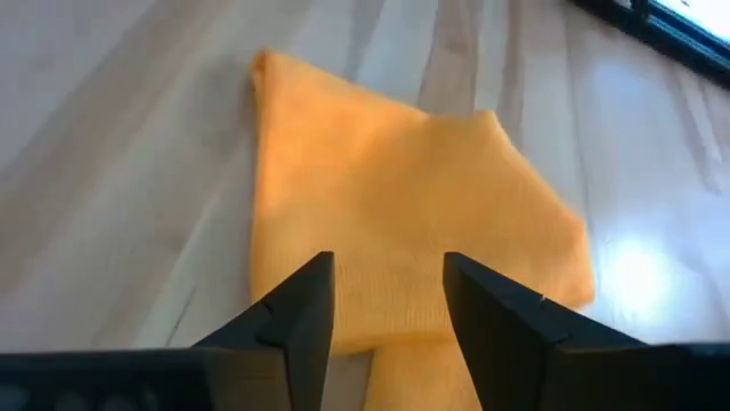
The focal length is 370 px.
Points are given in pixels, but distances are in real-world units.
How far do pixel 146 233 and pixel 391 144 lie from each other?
128 mm

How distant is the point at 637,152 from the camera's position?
32.2 cm

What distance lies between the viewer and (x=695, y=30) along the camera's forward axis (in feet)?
1.51

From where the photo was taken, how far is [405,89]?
250 millimetres

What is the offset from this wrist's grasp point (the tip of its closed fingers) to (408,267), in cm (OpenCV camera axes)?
(1.1, 1.2, 7.2)

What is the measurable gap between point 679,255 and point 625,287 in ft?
0.25

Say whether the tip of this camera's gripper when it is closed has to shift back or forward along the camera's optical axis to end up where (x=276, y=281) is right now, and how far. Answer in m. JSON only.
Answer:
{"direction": "forward", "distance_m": 0.050}

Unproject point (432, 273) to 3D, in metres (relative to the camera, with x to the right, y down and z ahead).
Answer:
(0.034, 0.033, 0.182)

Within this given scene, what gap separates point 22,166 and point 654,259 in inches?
14.55

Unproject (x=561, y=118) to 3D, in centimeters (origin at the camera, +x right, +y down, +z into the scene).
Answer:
(16.2, -7.2, 30.3)

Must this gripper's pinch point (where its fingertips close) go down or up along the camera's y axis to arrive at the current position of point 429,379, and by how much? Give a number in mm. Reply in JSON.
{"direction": "down", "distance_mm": 59}

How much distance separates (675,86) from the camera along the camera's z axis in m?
0.41

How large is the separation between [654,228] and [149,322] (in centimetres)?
33.6

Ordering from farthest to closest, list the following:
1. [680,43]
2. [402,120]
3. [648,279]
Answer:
1. [680,43]
2. [648,279]
3. [402,120]

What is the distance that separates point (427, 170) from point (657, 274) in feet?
0.63

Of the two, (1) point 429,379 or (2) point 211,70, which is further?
(2) point 211,70

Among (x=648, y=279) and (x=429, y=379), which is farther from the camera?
(x=648, y=279)

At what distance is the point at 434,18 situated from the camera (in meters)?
0.30

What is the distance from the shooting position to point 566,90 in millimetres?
325

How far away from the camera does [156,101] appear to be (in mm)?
182

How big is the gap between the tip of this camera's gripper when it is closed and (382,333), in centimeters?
6.6

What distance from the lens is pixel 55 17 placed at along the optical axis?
0.18 metres

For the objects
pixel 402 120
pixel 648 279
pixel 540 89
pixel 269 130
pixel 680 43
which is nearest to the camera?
pixel 269 130

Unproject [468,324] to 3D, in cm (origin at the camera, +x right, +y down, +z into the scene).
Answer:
(2.5, 2.9, 9.0)

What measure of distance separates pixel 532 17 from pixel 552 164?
182 millimetres

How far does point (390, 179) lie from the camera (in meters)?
0.20

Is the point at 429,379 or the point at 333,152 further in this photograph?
the point at 333,152
